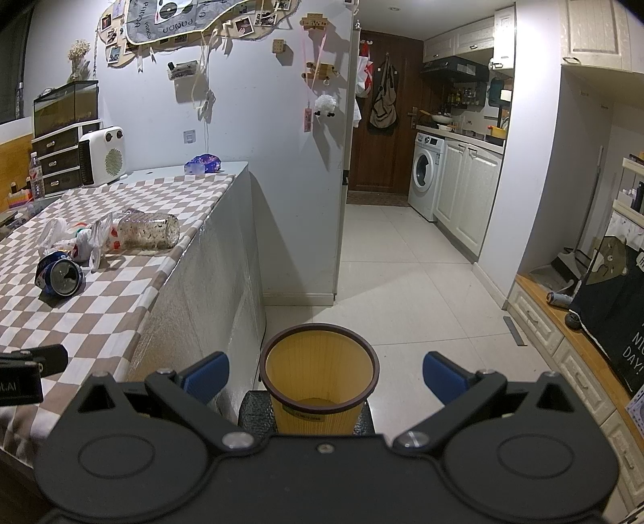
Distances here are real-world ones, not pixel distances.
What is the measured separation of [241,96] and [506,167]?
1.56 metres

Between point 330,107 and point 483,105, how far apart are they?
223.9 cm

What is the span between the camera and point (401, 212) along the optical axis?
294.0 centimetres

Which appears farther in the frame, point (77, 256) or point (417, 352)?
point (417, 352)

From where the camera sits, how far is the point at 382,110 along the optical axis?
2888 mm

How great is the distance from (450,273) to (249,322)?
57.01 inches

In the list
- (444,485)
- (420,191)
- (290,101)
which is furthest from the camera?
(420,191)

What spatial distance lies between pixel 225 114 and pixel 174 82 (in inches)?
11.59

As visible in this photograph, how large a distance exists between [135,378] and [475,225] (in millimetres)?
2222

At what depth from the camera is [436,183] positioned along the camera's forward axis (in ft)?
8.38

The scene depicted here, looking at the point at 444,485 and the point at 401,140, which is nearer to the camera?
the point at 444,485

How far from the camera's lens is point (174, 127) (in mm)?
1055

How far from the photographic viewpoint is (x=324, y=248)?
143.8cm

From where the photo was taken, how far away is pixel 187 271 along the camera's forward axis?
0.47 metres

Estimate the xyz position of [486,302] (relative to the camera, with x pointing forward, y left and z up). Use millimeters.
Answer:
(1691, -987, -139)

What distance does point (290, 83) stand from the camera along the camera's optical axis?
1.01 meters

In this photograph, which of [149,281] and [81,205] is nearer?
[149,281]

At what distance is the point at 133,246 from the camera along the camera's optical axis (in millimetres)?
455

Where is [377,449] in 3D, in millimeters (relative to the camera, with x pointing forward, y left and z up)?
(54, -10, -34)

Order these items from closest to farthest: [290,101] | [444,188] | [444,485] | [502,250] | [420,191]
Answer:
[444,485] < [290,101] < [502,250] < [444,188] < [420,191]

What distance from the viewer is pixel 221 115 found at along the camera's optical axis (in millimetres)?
1056

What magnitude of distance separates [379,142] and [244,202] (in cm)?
253.5

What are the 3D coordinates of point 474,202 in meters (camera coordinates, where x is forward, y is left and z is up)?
(1.984, -1.074, 0.567)
